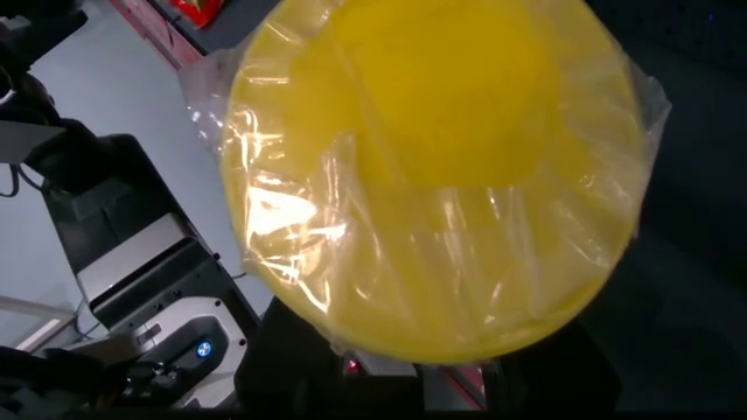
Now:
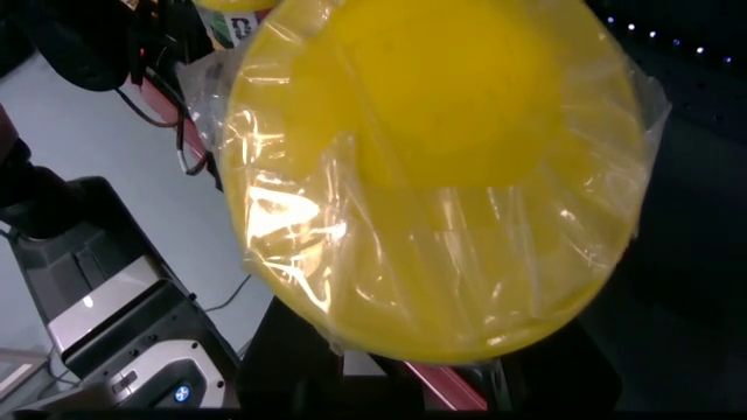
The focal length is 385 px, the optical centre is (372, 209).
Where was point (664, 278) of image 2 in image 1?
[724, 251]
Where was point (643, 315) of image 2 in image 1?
[698, 288]
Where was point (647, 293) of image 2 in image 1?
[703, 265]
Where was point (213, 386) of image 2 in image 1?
[235, 344]
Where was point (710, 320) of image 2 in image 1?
out of view
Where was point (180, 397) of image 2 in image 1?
[202, 352]
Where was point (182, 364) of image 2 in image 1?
[205, 321]
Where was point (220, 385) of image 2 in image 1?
[242, 343]
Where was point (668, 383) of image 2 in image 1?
[723, 359]
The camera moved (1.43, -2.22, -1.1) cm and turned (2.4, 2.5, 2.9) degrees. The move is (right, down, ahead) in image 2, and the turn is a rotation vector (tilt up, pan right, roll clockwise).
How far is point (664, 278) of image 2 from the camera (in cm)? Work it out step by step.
In image 1: (724, 251)
Lens distortion: small
Corrected for the turn = (724, 251) rotated by (-2.4, -2.5, -2.9) degrees = (698, 249)
Disparity in x = 698 - 664 = 34 px
Pixels from centre = 698 - 372 = 326 px
Depth = (focal length * move right - pixels from centre * move ahead) / disparity = (385 * 1.43 - 326 * (-1.1)) / 34 = (550.55 - (-358.6)) / 34 = 909.15 / 34 = 26.7 cm
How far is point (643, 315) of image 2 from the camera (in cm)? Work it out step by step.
In image 1: (698, 288)
Lens distortion: small
Corrected for the turn = (698, 288) rotated by (-2.4, -2.5, -2.9) degrees = (677, 286)
Disparity in x = 677 - 643 = 34 px
Pixels from centre = 677 - 372 = 305 px
Depth = (focal length * move right - pixels from centre * move ahead) / disparity = (385 * 1.43 - 305 * (-1.1)) / 34 = (550.55 - (-335.5)) / 34 = 886.05 / 34 = 26.1 cm
